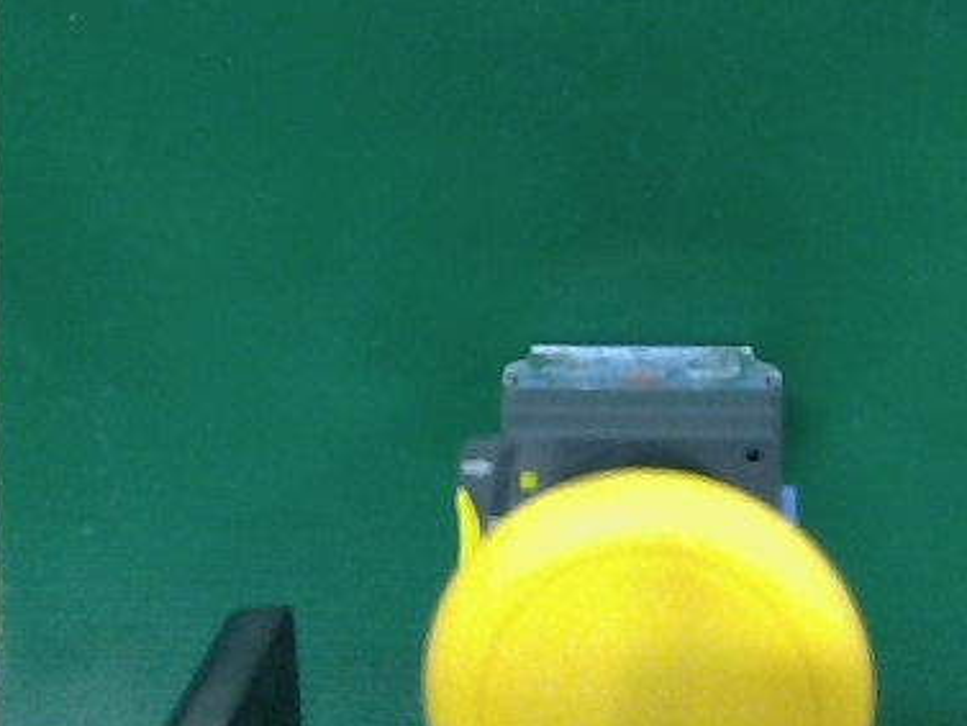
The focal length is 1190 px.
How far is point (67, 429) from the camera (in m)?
0.175
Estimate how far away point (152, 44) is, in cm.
16.9
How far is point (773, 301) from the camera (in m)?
0.171
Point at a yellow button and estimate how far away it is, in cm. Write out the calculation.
Position in the image: (647, 647)
Edges: (429, 641), (865, 641)
Span in pixels = 865 - 429 = 436 px
Physical span: about 4.9 cm
Depth = focal length * physical span / span in pixels = 1190 * 4.9 / 436 = 13.4 cm
